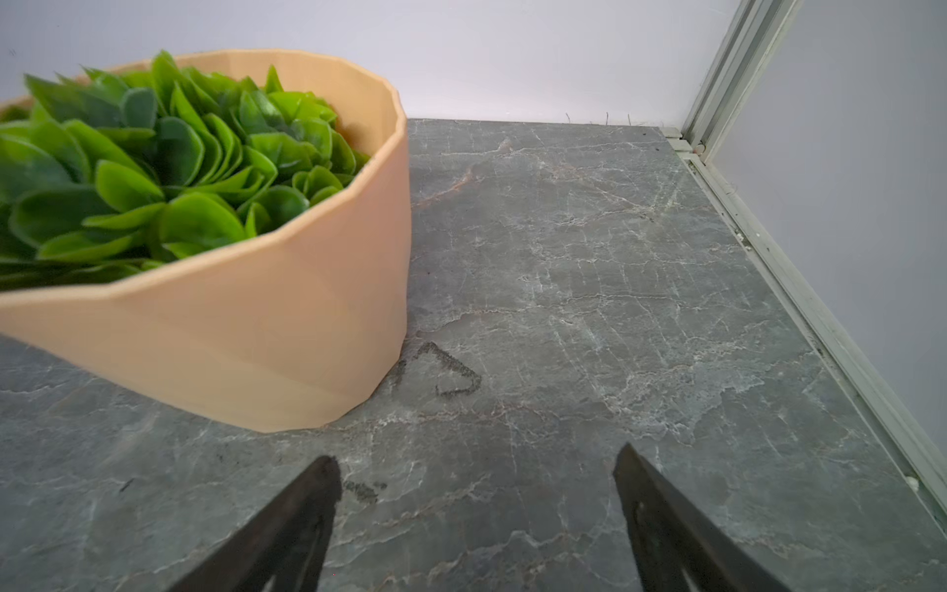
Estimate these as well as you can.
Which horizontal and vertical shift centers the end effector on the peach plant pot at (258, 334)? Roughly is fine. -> 6 cm left, then 4 cm up.
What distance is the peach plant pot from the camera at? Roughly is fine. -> 9 cm.
